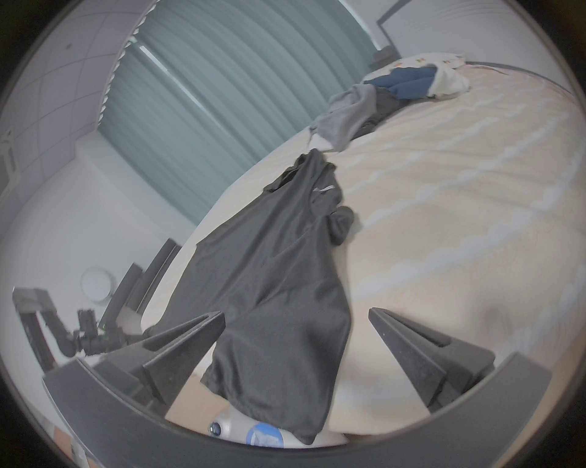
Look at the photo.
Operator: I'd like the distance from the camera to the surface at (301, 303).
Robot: 13.7 centimeters
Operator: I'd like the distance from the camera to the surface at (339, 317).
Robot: 11.1 centimeters
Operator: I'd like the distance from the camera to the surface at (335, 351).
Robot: 9.7 centimeters
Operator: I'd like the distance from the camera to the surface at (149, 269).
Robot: 162.9 centimeters
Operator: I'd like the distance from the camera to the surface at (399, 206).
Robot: 14.7 centimeters
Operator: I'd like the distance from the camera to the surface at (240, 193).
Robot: 79.8 centimeters
